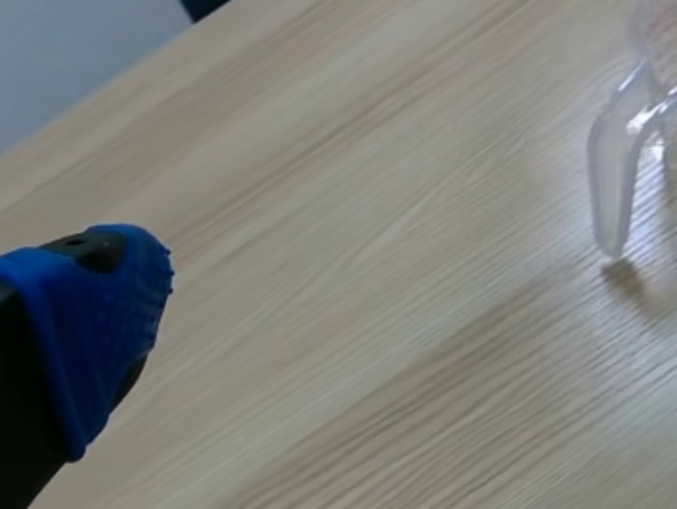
Operator: In terms of depth, which comes first from the camera: the spot at (121,110) or the spot at (626,333)?
Robot: The spot at (626,333).
Operator: In terms of depth, which comes first from the camera: the spot at (586,358) or the spot at (285,406)?
Robot: The spot at (586,358).
Operator: In terms of depth, which comes first from the camera: the spot at (196,362) or the spot at (641,182)?
Robot: The spot at (641,182).
Operator: What's the depth of the spot at (224,389) in this frame?
Robot: Its depth is about 431 millimetres.
